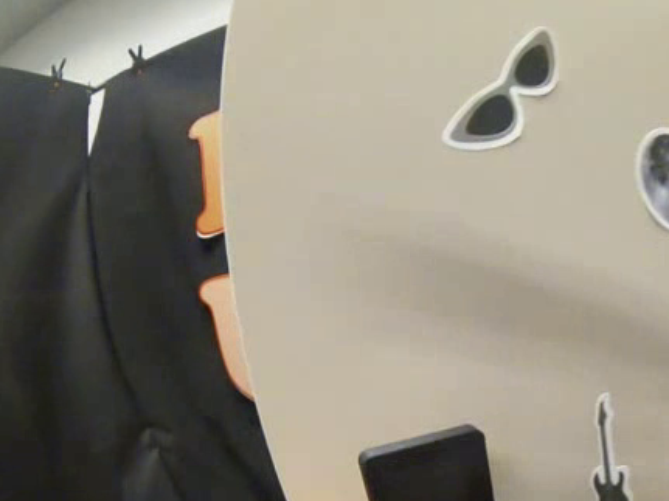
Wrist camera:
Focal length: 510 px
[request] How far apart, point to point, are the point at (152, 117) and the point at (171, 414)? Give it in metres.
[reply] 0.742 metres
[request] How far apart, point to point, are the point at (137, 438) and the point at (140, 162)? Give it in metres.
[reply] 0.672 metres
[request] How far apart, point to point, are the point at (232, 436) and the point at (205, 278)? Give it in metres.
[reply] 0.359 metres
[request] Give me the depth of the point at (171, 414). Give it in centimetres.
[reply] 99.8 centimetres
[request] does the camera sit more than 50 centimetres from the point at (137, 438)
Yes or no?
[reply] yes
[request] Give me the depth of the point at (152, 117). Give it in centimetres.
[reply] 111.3 centimetres
